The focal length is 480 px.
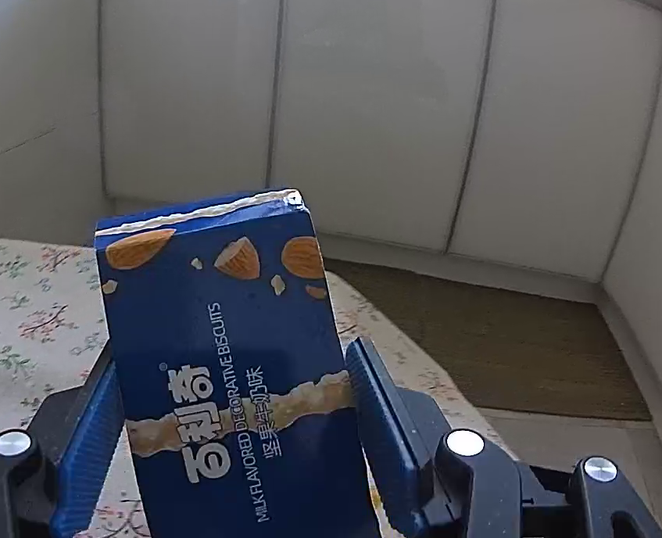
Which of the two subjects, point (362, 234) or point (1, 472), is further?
point (362, 234)

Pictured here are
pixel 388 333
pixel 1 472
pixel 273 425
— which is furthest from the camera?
pixel 388 333

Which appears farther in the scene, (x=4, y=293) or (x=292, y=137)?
(x=292, y=137)

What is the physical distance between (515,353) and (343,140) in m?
0.535

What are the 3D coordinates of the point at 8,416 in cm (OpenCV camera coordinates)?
(-23.4, 11.8, 29.1)

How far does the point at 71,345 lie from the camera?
36.0 centimetres

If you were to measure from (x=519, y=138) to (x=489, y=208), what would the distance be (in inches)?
6.19

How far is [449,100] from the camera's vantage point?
2.840 ft

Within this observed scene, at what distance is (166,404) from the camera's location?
97 mm

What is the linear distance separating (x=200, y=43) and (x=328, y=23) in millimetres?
258

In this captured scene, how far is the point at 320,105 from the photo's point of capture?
896mm

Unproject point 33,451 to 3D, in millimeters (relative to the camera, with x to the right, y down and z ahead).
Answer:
(-46, 31, 63)

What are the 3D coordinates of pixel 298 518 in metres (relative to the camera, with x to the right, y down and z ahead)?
(-0.005, 0.056, 0.097)

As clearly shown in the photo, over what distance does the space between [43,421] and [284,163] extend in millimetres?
924

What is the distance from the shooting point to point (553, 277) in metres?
1.036

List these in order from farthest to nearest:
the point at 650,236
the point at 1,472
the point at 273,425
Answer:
the point at 650,236, the point at 273,425, the point at 1,472

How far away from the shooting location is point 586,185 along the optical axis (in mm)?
910

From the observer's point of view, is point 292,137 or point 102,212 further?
point 102,212

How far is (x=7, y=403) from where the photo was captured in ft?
0.982

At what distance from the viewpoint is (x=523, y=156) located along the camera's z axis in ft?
2.956

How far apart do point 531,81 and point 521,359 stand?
523 mm

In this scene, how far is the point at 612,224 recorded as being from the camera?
94.3 cm

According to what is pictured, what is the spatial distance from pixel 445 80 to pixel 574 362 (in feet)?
1.980
